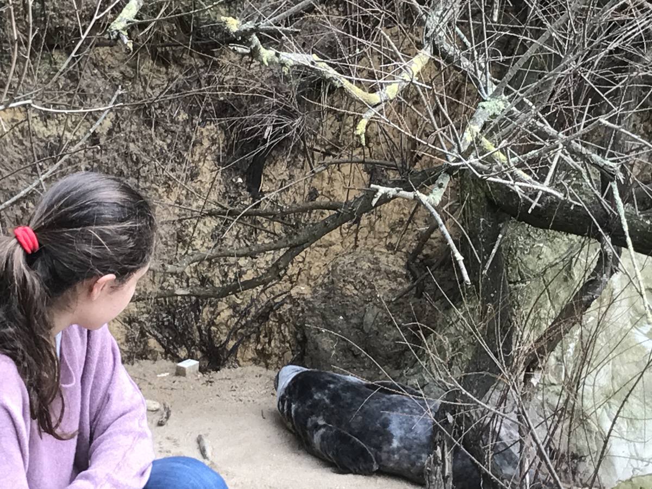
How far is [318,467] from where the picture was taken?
3.83 meters

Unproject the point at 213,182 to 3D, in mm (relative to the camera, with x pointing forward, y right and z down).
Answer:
(4812, -950, -527)

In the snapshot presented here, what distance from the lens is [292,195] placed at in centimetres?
496

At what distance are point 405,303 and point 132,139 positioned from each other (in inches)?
103

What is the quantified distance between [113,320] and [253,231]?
1.39 meters

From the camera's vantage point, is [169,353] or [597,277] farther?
[169,353]

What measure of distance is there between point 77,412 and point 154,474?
312mm

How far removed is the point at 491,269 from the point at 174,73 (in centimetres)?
289

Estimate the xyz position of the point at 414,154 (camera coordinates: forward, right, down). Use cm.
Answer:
(456, 71, -73)

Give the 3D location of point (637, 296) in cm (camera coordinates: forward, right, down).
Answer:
(408, 223, 37)

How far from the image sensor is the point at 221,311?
5.03 metres

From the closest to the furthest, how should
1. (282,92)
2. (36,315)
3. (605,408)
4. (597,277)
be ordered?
(36,315), (597,277), (605,408), (282,92)

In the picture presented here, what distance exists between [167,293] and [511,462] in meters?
2.45

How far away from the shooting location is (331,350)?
4.90 metres

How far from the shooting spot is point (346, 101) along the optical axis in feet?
15.3

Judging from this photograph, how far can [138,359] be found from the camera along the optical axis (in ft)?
16.1

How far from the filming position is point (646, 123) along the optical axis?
452 cm

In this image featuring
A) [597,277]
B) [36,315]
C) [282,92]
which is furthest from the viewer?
[282,92]

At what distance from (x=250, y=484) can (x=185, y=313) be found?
1935 millimetres

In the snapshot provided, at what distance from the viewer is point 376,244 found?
5.09 meters

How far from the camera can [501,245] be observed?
12.6 feet

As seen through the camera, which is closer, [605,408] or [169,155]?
[605,408]
